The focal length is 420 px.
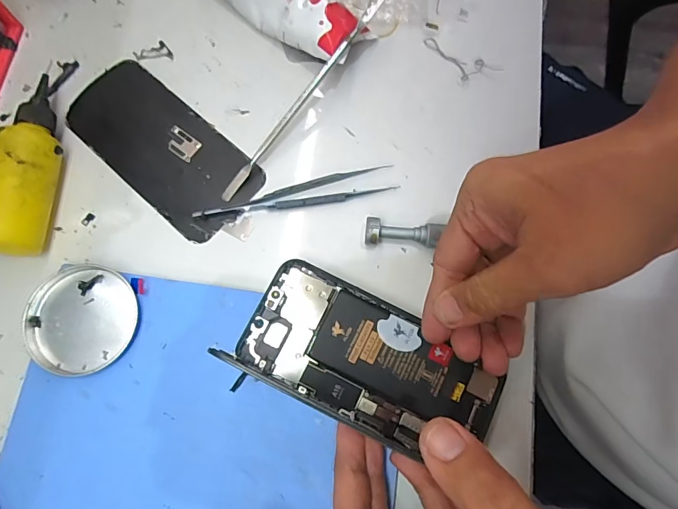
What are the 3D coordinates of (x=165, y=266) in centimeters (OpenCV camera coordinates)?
(-11.3, 0.8, 27.5)

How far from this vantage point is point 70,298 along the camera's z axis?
0.853 ft

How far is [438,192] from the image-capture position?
0.286 m

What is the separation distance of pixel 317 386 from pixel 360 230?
103mm

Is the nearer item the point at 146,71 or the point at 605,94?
the point at 146,71

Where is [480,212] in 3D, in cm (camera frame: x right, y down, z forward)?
(6.8, -2.0, 20.4)

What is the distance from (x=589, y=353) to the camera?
28.1 centimetres

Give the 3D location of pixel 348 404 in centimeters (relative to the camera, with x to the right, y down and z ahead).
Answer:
(0.5, 8.4, 23.8)

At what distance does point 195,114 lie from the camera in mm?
304

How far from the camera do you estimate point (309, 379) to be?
0.242 metres

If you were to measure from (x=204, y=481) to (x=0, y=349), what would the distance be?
0.155 meters

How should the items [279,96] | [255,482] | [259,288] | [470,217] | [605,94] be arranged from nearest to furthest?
[470,217]
[255,482]
[259,288]
[279,96]
[605,94]

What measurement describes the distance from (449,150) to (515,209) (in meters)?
0.119

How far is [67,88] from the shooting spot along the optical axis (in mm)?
310

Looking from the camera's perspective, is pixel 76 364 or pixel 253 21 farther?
pixel 253 21

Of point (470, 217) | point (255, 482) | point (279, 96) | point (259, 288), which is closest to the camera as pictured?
point (470, 217)

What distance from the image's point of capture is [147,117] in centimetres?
30.0

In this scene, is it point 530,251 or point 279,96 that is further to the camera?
point 279,96

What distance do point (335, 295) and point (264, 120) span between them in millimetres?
139

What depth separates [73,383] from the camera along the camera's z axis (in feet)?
0.815

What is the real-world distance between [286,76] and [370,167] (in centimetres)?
9.6

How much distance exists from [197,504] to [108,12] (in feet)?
1.157

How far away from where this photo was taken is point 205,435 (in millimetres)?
240
